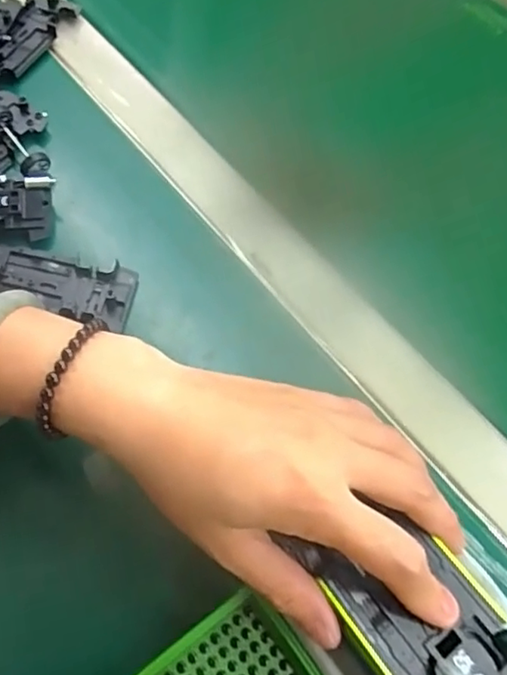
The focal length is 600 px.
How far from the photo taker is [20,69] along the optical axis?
0.394 m

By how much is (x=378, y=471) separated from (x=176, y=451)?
8.0cm

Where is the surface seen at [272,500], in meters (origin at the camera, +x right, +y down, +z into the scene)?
(0.003, 0.057, 0.234)

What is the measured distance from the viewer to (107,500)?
32.5 centimetres

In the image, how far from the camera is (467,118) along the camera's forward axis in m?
0.667

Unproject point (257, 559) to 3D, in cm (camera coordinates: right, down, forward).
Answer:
(-0.3, 8.3, 25.1)

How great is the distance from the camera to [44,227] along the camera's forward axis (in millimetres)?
347

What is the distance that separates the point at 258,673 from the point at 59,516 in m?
0.121

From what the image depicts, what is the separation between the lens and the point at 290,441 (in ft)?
0.809

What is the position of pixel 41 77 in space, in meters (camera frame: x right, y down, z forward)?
(-0.156, -0.190, 0.397)

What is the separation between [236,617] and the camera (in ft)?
0.930

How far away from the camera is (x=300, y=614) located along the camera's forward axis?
0.256 m

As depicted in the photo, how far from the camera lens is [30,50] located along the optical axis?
15.81 inches

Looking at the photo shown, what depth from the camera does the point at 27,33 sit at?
40.5 cm
